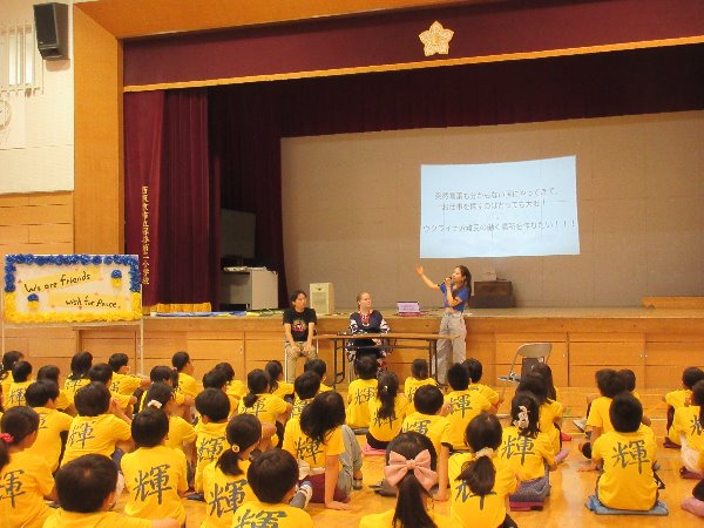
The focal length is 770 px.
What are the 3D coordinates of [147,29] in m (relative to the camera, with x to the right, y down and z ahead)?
(-2.47, -2.82, 9.26)

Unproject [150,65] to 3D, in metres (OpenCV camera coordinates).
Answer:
(-2.48, -2.45, 9.47)

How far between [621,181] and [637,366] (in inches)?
165

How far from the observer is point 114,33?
9.39 meters

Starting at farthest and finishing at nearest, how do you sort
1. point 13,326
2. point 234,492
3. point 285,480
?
1. point 13,326
2. point 234,492
3. point 285,480

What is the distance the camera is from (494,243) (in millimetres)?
10875

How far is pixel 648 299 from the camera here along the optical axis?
1052cm

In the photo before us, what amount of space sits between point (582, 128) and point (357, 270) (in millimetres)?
4058

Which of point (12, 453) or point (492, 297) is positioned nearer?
point (12, 453)

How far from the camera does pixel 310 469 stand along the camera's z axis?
419 cm

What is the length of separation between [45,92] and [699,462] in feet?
27.2

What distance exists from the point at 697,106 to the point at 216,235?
22.6 feet

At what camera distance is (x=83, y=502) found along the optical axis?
7.87ft

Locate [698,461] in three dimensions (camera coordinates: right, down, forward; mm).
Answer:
(1875, 1069, 4152)

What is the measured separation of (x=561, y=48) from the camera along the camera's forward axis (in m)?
8.05

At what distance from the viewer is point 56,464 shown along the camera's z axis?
430 centimetres

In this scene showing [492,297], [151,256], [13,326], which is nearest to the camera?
[13,326]

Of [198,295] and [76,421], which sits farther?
[198,295]

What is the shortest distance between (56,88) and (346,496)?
22.9 ft

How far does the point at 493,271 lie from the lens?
1142 centimetres

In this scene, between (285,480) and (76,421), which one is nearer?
(285,480)

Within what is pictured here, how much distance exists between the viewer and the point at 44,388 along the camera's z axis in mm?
4258

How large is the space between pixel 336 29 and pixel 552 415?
5.57 m
